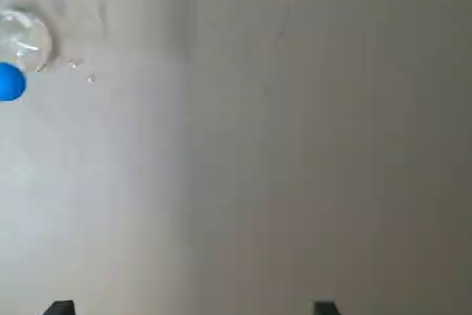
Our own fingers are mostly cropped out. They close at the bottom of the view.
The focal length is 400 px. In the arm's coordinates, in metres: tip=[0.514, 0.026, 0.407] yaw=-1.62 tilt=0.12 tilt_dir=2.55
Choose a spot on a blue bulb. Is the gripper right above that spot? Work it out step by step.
Blue bulb: at (4, 80)
Spot straight below the gripper: (232, 140)
Gap right in the picture ≈ -0.189 m
Gap up in the picture ≈ 0.086 m
Picture right, in the arm's axes = (cos(yaw), sin(yaw)) = (cos(-1.62), sin(-1.62)) = (-0.049, -0.999)
Picture up, in the arm's axes = (-sin(yaw), cos(yaw)) = (0.999, -0.049)
Move = gap right * picture right + gap up * picture up = -0.189 * (-0.049, -0.999) + 0.086 * (0.999, -0.049) = (0.095, 0.185) m
Target = tip + move = (0.514, 0.026) + (0.095, 0.185) = (0.609, 0.211) m
Length of the move = sqrt(0.095^2 + 0.185^2) = 0.208 m
Lined up (within 0.02 m)? 0.208 >= 0.02, so no
